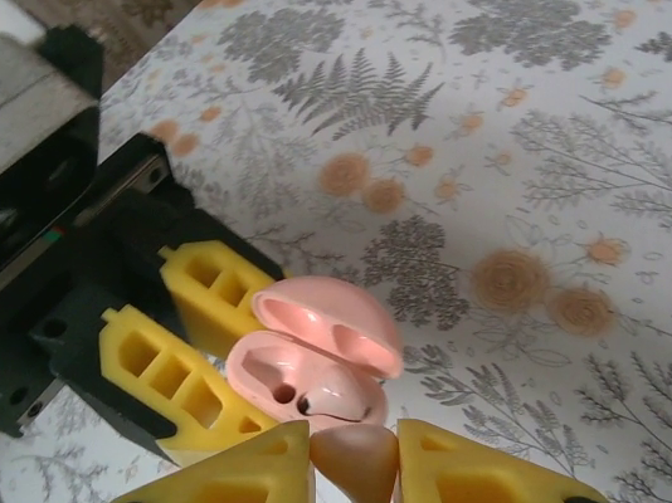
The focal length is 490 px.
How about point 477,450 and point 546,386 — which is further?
point 546,386

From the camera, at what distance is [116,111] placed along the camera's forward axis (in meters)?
0.537

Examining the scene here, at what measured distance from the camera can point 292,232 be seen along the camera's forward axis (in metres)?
0.356

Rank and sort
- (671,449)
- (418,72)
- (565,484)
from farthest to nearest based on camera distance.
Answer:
(418,72), (671,449), (565,484)

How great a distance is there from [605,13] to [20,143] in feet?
1.301

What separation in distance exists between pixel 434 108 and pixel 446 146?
40 mm

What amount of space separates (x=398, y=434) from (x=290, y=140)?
1.147 ft

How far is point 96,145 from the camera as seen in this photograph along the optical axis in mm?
119

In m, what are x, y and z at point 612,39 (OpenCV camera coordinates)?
(0.194, -0.149, 0.339)

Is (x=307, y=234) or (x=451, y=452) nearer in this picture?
(x=451, y=452)

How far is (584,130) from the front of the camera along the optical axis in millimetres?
310

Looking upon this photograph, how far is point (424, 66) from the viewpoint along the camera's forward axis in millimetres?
394

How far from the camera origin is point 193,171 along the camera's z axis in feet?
1.422

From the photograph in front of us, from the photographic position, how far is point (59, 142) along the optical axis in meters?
0.102

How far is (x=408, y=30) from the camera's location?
42.5cm

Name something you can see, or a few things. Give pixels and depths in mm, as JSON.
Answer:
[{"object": "case", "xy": [312, 379], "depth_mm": 136}]

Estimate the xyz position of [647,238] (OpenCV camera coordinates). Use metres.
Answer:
(0.169, -0.007, 0.261)

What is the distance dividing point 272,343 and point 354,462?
68 millimetres
